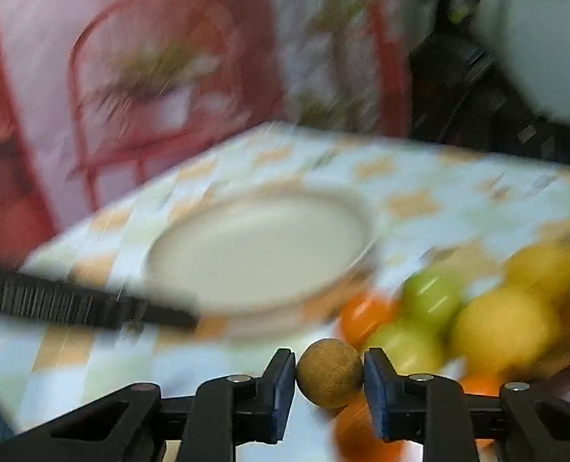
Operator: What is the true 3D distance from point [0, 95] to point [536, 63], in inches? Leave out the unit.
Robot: 59.7
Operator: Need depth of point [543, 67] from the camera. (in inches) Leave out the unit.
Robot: 46.3
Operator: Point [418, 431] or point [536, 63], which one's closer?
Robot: point [418, 431]
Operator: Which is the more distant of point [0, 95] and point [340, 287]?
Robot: point [0, 95]
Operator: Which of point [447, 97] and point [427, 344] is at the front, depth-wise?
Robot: point [427, 344]
